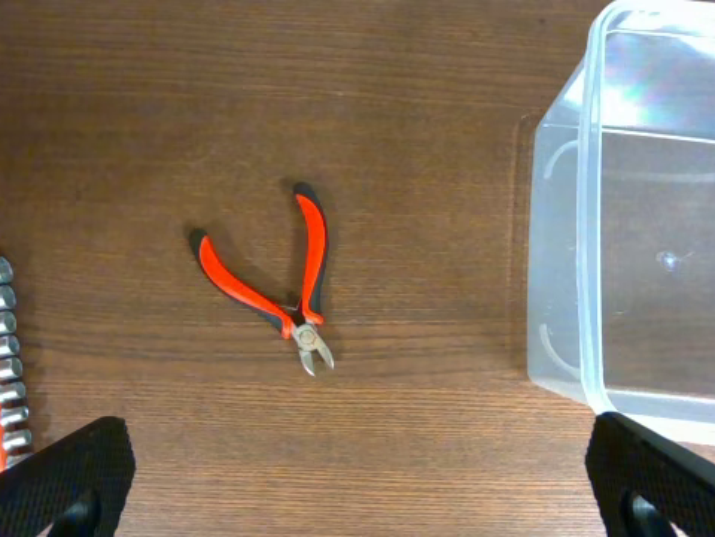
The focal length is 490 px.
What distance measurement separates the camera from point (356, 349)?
27.9cm

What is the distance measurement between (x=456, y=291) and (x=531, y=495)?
0.121m

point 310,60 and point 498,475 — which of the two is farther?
point 310,60

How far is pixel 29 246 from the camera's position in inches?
11.32

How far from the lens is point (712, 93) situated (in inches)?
10.48

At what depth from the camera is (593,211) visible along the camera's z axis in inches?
7.36

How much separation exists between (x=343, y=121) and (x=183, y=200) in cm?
10.9

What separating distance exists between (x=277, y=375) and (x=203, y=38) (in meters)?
0.220

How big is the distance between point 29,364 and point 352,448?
0.623ft

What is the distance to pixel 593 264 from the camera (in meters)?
0.184

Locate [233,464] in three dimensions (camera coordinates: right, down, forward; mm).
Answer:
(-69, 109, 268)

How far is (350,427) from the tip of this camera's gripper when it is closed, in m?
0.185

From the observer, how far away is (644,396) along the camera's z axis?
0.277 m

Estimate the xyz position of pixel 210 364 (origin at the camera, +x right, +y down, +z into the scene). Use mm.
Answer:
(-84, 55, 277)

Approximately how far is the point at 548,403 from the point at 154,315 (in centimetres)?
23.3

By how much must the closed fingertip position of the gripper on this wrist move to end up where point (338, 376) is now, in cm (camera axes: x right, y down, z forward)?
(-1.1, 2.8, 18.1)

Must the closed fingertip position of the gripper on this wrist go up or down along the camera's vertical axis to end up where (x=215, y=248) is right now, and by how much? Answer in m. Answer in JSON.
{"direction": "up", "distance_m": 0.046}

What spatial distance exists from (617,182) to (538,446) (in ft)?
0.549

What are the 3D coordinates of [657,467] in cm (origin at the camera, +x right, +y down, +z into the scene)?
(4.6, 3.1, 7.3)

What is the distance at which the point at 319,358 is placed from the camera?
278 mm

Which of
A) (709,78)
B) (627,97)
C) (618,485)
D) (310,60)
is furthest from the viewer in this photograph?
(310,60)

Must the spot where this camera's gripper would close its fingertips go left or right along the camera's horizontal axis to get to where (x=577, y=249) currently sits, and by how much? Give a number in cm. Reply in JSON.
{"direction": "right", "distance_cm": 8.7}

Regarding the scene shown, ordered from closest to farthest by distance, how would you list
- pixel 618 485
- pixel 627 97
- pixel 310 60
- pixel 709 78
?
pixel 618 485 → pixel 709 78 → pixel 627 97 → pixel 310 60

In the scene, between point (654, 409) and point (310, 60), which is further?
point (310, 60)

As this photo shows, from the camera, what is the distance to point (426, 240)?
11.44 inches

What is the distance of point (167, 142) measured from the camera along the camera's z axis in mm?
300

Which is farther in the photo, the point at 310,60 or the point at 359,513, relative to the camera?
the point at 310,60
